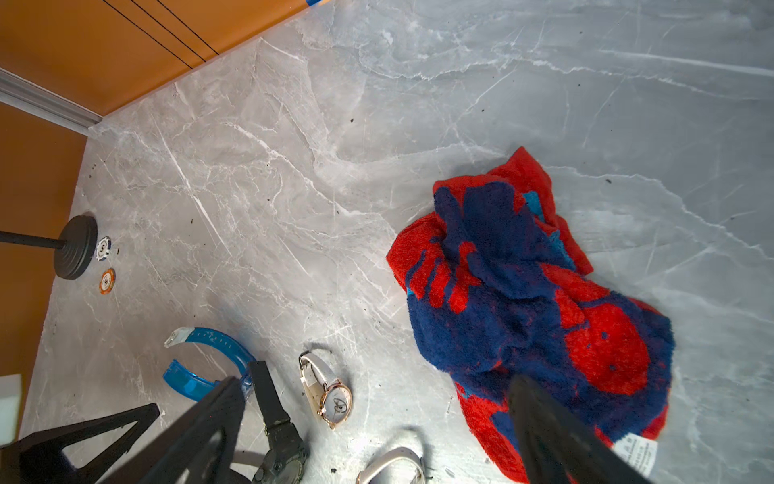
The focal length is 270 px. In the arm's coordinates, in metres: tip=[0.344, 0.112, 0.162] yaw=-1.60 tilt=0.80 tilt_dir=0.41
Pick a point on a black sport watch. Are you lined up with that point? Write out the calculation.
Black sport watch: at (280, 469)
Going straight down, the gripper lands at: (439, 352)
Error right in the picture ≈ -0.140 m
Error up in the picture ≈ -0.096 m
Picture right, in the arm's axes = (cos(yaw), sin(yaw)) = (cos(-1.60), sin(-1.60)) = (-0.029, -1.000)
Picture up, in the arm's axes = (-sin(yaw), cos(yaw)) = (1.000, -0.029)
Move = error right × picture right + error up × picture up = -0.140 × (-0.029, -1.000) + (-0.096) × (1.000, -0.029) = (-0.092, 0.143) m
Target = tip + move = (0.344, 0.112) + (-0.092, 0.143) = (0.252, 0.255) m
Distance to move = √((-0.092)² + 0.143²) = 0.170 m
Lined up (within 0.02 m)? 0.170 ≥ 0.02, so no
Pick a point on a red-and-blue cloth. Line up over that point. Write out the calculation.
Red-and-blue cloth: at (490, 264)
Going straight down, the gripper lands at: (439, 352)
Error right in the picture ≈ 0.036 m
Error up in the picture ≈ 0.055 m
Picture right, in the arm's axes = (cos(yaw), sin(yaw)) = (cos(-1.60), sin(-1.60)) = (-0.029, -1.000)
Picture up, in the arm's axes = (-sin(yaw), cos(yaw)) = (1.000, -0.029)
Move = error right × picture right + error up × picture up = 0.036 × (-0.029, -1.000) + 0.055 × (1.000, -0.029) = (0.054, -0.038) m
Target = tip + move = (0.344, 0.112) + (0.054, -0.038) = (0.398, 0.074) m
Distance to move = √(0.054² + (-0.038)²) = 0.066 m
Lined up before moving (within 0.02 m)? 0.066 ≥ 0.02, so no
